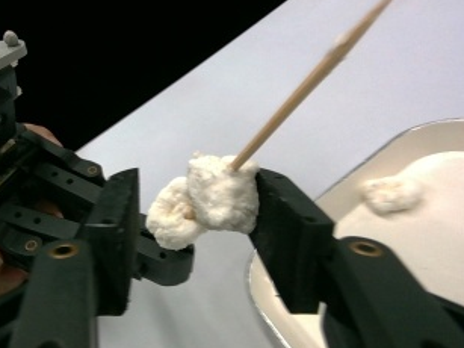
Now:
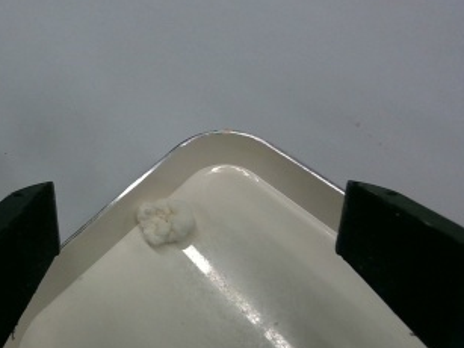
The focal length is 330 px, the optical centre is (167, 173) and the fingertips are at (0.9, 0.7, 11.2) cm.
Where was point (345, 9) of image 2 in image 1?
out of view
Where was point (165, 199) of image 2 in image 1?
[390, 177]
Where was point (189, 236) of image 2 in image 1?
[417, 205]
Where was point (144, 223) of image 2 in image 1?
[371, 194]
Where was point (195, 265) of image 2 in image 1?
[430, 225]
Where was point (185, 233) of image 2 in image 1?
[415, 200]
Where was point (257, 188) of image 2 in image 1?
out of view
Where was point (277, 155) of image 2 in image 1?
out of view
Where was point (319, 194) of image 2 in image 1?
out of view
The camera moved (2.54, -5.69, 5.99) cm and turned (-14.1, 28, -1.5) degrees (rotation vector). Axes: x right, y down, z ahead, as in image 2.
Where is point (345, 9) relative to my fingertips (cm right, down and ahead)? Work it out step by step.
In image 1: out of view, so can't triangulate
Depth by eye ≈ 21.6 cm
Right of the camera ≈ 11.8 cm
Down from the camera ≈ -10.8 cm
From the fingertips = (right, down, depth) - fingertips = (11.8, -10.8, 21.6) - (0.9, 0.7, 11.2) = (10.9, -11.5, 10.4) cm
Between the fingers? no
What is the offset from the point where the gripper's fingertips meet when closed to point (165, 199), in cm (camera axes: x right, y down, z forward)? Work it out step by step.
In image 1: (390, 177)
Lens distortion: small
With the camera's turn undone = (390, 177) rotated by (14.1, -28, 1.5) degrees = (205, 102)
Parallax in y = 102 - 199 = -97 px
Pixels from centre = 102 - 173 = -71 px
Depth = (focal length · move down - pixels from centre · move ahead) / parallax = (330 · (-5.69) - (-71) · 5.99) / (-97) = (-1877.7 - (-425.29)) / (-97) = -1452.41 / (-97) = 15.0 cm
Right of the camera = (x - centre x) · depth / focal length = (165 - 167) · 15.0 / 330 = -0.1 cm
Down from the camera = (y - centre y) · depth / focal length = (199 - 173) · 15.0 / 330 = 1.2 cm
From the fingertips = (right, down, depth) - fingertips = (-0.1, 1.2, 15.0) - (0.9, 0.7, 11.2) = (-1.0, 0.5, 3.8) cm
Between the fingers? no
